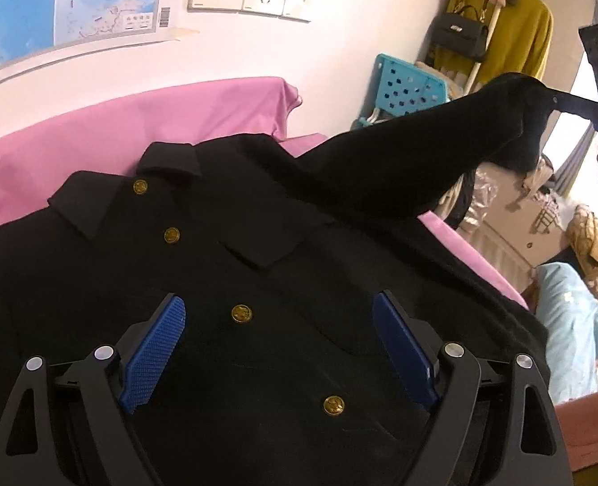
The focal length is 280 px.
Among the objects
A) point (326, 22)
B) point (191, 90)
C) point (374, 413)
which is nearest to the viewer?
point (374, 413)

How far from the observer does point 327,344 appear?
182 millimetres

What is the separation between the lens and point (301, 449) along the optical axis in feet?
0.421

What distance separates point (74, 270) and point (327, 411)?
0.666 feet

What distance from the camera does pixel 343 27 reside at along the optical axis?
1.435ft

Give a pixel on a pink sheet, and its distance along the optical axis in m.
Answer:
(99, 135), 0.246 m

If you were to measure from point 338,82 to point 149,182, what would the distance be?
1.721ft

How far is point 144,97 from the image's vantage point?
27.0 cm

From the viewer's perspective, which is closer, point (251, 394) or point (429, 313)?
point (251, 394)

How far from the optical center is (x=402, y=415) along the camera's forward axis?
0.154 meters

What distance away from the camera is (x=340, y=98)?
60.8 centimetres

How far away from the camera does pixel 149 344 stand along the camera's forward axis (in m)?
0.077

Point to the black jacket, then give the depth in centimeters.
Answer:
(198, 273), 19.1 centimeters

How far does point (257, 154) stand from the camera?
0.270 m

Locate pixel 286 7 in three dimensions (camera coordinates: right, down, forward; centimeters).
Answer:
(-1.1, -37.4, 31.9)

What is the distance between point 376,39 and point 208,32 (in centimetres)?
47.6

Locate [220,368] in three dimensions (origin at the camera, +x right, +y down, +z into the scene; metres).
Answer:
(-0.047, 0.078, 0.152)

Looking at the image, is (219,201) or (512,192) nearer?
(219,201)

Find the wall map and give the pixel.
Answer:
(68, 1)

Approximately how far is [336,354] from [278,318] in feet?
0.158
